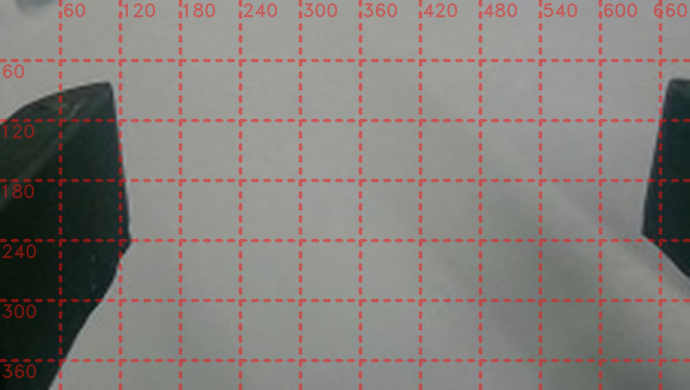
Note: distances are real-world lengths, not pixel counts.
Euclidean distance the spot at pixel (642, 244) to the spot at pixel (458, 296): 4.0 cm
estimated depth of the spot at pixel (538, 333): 14.0 cm
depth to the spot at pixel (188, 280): 17.3 cm
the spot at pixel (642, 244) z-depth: 14.0 cm
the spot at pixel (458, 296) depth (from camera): 14.9 cm
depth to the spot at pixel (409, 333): 14.9 cm
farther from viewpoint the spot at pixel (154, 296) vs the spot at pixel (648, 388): the spot at pixel (154, 296)
